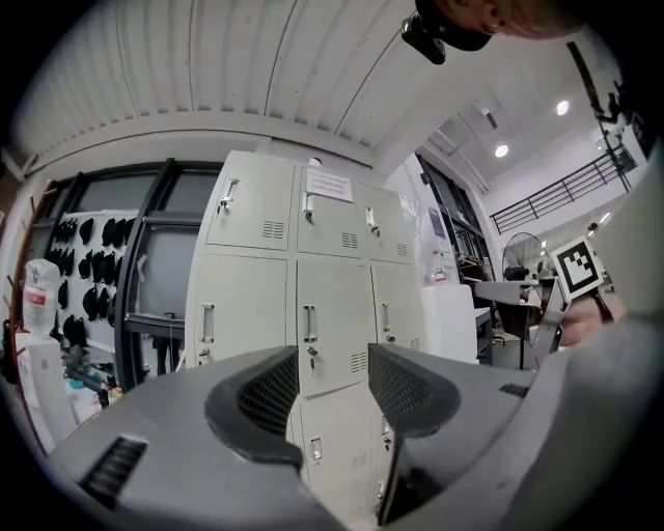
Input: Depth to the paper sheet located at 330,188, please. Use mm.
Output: approximately 654mm
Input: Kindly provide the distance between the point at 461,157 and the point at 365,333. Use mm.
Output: approximately 5904mm
